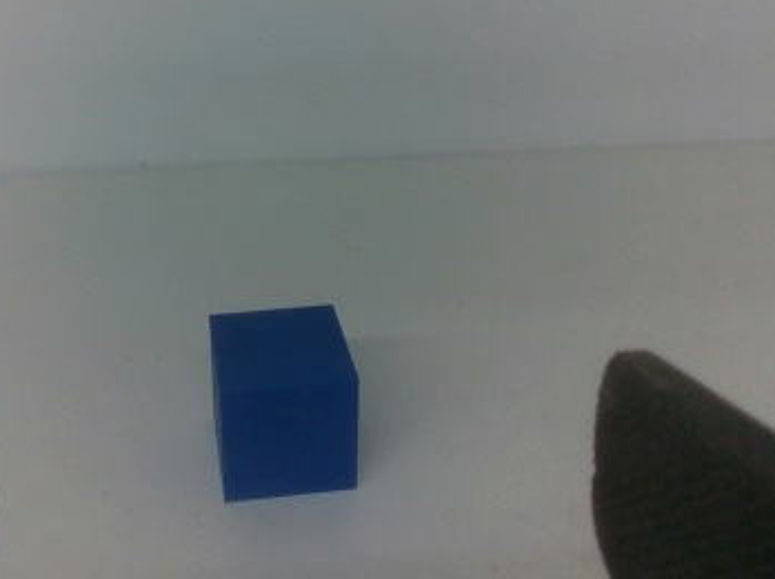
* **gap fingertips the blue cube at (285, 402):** 9.5 inches.
